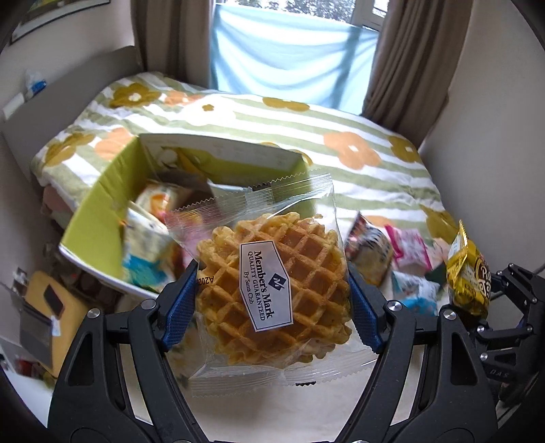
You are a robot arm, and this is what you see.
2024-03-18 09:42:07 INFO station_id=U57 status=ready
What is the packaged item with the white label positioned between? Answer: The two black gripper fingers
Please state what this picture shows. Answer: The picture shows a robotic gripper holding a wrapped waffle in a bedroom, with an open box and assorted packaged items nearby.
Need to know the nearer one: point (205,250) or the green box @ (102,204). Answer: point (205,250)
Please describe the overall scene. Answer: A black gripper holds a clear-wrapped waffle above a white surface, with an open green box of packaged items behind it. Several other small packages lie to the right, near a second black gripper holding a gold-coloured package. In the background are a bed with a striped, floral cover and a window with grey curtains and a light blue covering.
Please give distance of the green box @ (102,204) from point (212,209). Answer: 0.252 metres
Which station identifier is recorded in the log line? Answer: U57
distance from camera to point (263,297)? Answer: 0.093 metres
